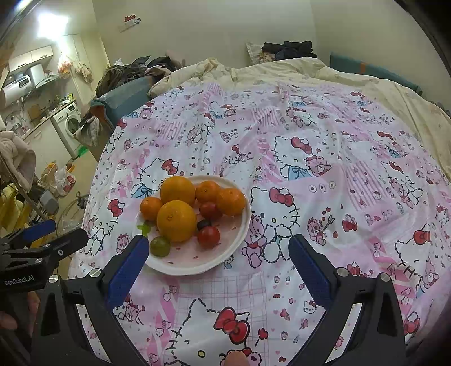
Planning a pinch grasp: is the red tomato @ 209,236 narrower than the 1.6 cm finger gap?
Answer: no
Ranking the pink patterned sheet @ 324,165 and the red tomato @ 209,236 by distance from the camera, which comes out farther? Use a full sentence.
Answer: In terms of distance to the camera, between the pink patterned sheet @ 324,165 and the red tomato @ 209,236 the larger belongs to the pink patterned sheet.
